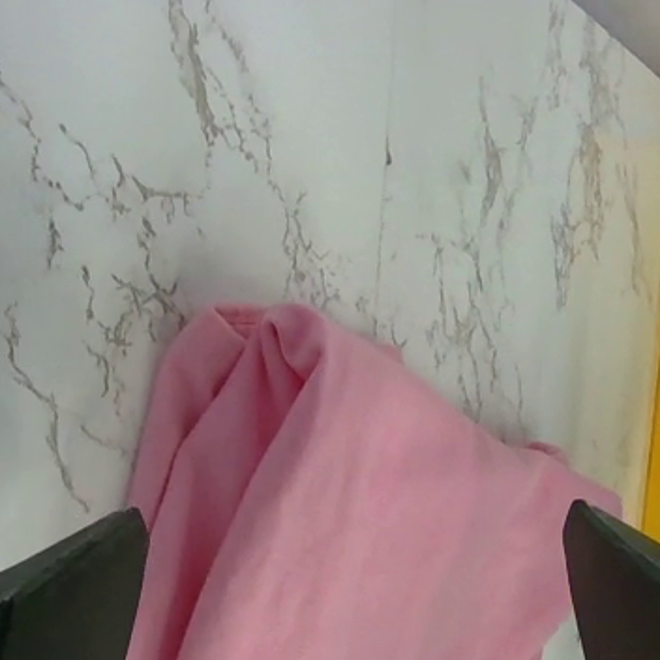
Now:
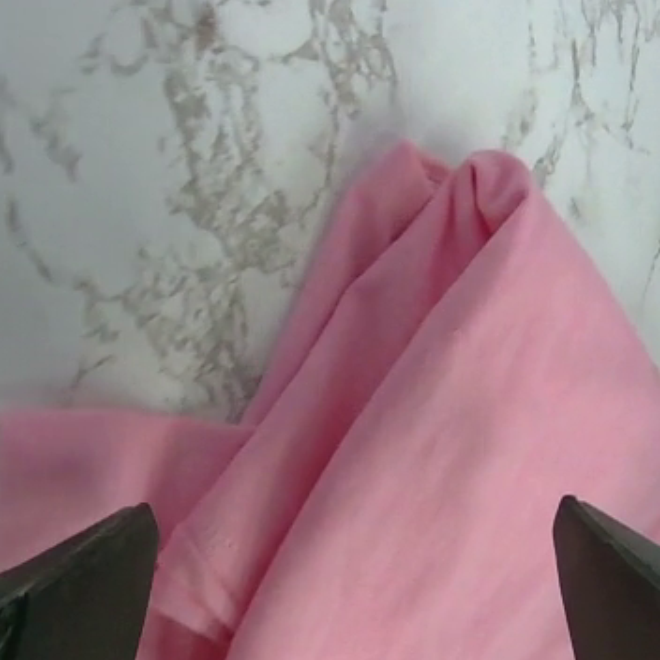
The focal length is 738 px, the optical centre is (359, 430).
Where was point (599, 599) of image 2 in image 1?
on the gripper
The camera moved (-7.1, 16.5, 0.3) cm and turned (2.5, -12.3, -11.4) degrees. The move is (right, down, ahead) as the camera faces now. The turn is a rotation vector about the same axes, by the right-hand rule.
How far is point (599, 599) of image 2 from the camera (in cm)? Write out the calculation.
Same point in image 1: it moves with the camera, so can't triangulate
Depth by eye ≈ 12.2 cm
